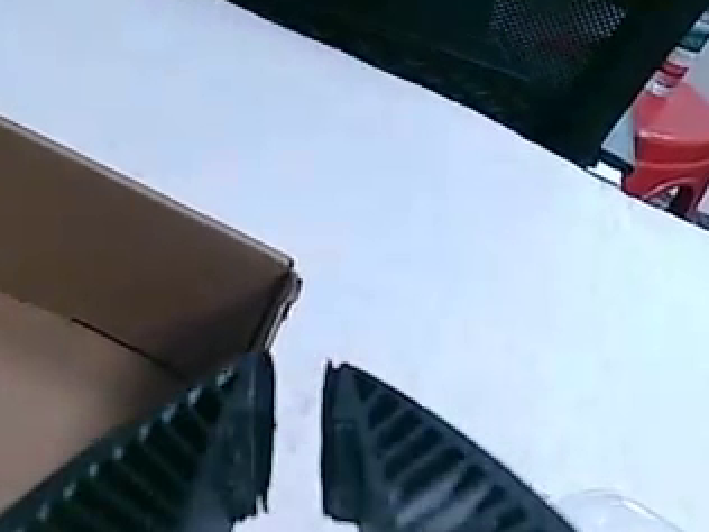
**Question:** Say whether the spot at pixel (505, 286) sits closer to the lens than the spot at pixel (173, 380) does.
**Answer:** No.

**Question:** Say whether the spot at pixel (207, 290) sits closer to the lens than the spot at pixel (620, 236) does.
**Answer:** Yes.

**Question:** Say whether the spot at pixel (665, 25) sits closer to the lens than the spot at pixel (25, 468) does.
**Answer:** No.

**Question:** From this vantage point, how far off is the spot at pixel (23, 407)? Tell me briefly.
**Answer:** Depth: 25.7 cm.

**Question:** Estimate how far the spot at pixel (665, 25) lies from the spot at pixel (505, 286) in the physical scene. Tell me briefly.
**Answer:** About 25.6 cm apart.

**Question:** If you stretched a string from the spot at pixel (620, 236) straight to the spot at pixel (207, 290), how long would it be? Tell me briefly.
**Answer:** That's roughly 23.1 cm.

